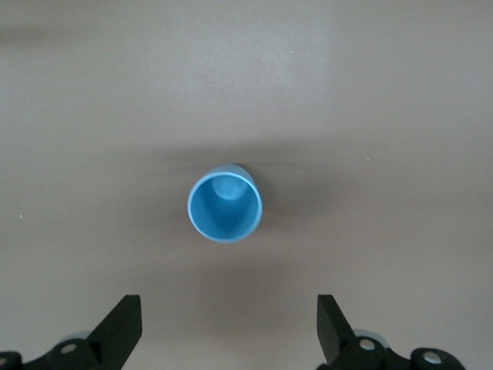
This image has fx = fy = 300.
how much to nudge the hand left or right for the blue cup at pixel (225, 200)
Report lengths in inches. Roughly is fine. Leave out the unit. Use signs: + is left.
1
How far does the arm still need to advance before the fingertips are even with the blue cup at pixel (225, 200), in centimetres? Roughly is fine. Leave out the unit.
26
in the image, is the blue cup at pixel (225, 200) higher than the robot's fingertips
yes
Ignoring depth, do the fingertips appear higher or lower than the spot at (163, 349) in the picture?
higher
